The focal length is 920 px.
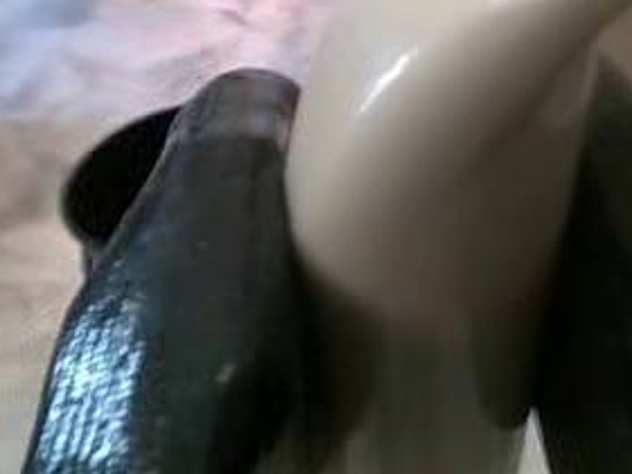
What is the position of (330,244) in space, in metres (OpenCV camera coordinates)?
(0.001, 0.000, 0.066)

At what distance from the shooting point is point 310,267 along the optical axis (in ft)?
0.223

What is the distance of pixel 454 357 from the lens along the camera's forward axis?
2.82 inches

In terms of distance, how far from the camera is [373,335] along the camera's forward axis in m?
0.070

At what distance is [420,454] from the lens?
8.0cm

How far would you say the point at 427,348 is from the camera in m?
0.070

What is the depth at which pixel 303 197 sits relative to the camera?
0.067 m

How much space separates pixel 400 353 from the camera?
0.071m

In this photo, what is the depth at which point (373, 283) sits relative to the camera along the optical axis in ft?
0.218

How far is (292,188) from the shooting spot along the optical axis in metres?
0.069
